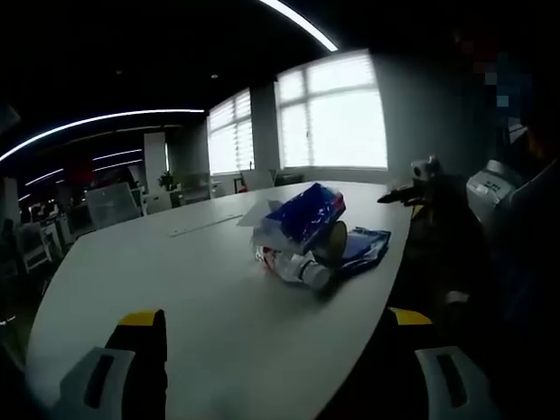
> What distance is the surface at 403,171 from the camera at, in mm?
1995 mm
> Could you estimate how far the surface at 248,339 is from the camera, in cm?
17.5 cm
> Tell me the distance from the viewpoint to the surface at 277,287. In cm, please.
27.4 cm
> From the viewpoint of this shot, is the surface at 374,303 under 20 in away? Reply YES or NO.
YES
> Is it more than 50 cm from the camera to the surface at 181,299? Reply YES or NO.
NO
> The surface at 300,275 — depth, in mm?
257 mm
